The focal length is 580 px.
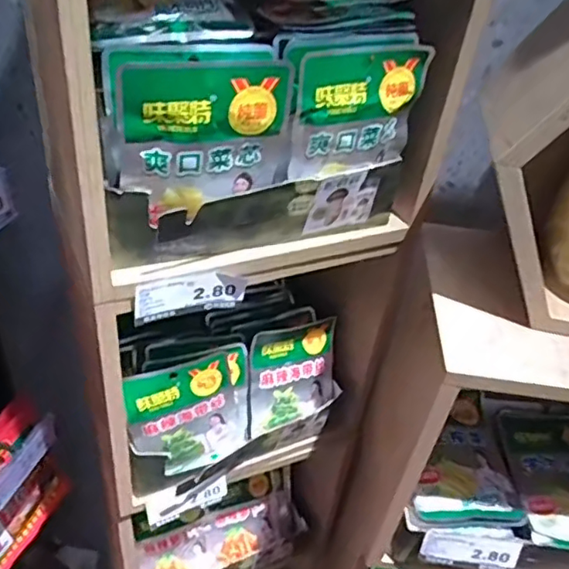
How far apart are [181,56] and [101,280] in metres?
0.163

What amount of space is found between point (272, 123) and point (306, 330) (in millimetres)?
304

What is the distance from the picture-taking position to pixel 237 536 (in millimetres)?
840

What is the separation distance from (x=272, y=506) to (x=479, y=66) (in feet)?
2.113

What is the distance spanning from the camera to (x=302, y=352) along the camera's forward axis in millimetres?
651

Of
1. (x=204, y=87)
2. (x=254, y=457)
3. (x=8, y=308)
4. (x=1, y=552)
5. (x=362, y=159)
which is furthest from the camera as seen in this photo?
(x=8, y=308)

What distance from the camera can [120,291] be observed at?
430 mm

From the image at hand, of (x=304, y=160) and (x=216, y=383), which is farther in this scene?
(x=216, y=383)

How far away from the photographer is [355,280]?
0.611 meters

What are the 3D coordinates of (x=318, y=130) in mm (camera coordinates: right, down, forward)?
(24, -110, 413)

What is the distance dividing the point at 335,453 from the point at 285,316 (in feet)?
0.671

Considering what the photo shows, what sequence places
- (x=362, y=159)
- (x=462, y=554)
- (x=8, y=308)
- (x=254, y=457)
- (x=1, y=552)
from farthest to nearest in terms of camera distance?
(x=8, y=308)
(x=1, y=552)
(x=254, y=457)
(x=462, y=554)
(x=362, y=159)

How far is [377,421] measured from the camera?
0.668m

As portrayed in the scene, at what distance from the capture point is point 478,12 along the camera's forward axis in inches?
16.27

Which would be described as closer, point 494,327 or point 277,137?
point 277,137

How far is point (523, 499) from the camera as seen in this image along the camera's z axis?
0.594 metres

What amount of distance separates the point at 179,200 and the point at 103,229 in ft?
0.182

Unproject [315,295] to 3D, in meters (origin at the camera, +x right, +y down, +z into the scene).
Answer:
(0.036, 0.013, 0.669)

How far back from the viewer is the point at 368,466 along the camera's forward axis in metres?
0.729

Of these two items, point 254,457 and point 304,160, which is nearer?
point 304,160

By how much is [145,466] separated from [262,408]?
137 mm

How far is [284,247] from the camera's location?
494 millimetres

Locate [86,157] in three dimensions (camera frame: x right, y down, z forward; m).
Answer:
(-0.121, -0.078, 0.355)
